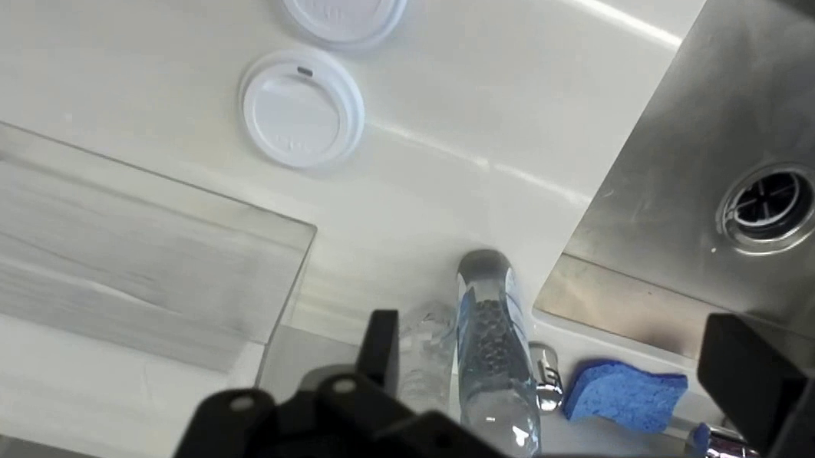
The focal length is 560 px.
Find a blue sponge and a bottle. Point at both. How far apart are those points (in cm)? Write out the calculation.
Blue sponge: at (622, 393), depth ≈ 55.5 cm
Bottle: at (496, 382), depth ≈ 35.8 cm
Offset across the image ≈ 15.0 cm
Depth offset = 55.5 − 35.8 = 19.7 cm
Straight-line distance = √(offset across the image² + depth offset²) = √(15.0² + 19.7²) = 24.8 cm
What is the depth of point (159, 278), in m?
0.38
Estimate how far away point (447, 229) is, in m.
0.48
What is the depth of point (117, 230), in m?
0.42
